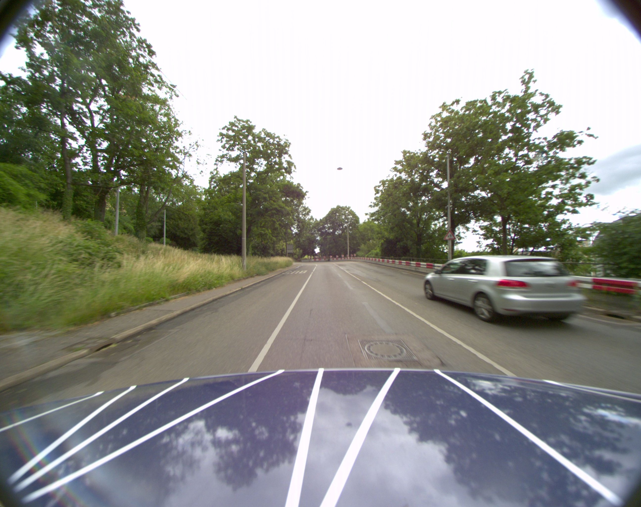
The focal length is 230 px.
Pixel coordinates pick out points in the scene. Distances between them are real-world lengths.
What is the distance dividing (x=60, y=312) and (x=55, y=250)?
416 cm

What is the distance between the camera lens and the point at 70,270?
7.02 metres

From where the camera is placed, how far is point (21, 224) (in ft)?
30.3

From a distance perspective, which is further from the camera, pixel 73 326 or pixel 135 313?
pixel 135 313

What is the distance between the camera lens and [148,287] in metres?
7.84

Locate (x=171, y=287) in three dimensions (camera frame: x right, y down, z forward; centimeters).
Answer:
(-567, 116, 847)

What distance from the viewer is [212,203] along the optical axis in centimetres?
2169

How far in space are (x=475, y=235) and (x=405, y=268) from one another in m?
13.8

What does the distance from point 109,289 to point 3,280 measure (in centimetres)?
191

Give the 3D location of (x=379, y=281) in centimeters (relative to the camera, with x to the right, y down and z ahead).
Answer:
(374, 162, 1461)

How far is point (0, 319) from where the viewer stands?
494 cm

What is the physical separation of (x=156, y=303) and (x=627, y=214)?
48.0ft

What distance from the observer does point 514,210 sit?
471 inches

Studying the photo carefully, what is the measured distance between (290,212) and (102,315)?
727 inches

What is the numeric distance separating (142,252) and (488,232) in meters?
35.7

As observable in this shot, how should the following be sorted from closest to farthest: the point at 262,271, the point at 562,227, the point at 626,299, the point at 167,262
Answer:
the point at 626,299 → the point at 167,262 → the point at 262,271 → the point at 562,227

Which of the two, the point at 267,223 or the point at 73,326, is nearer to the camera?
the point at 73,326

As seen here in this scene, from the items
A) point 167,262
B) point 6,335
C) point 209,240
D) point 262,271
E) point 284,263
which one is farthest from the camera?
point 209,240

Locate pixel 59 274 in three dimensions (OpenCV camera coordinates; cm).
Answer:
(-765, 53, 657)

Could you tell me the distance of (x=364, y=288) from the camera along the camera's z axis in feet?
38.2

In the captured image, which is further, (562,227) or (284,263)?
(284,263)

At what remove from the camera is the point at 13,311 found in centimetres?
516

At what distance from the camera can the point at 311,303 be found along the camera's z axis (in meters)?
7.90
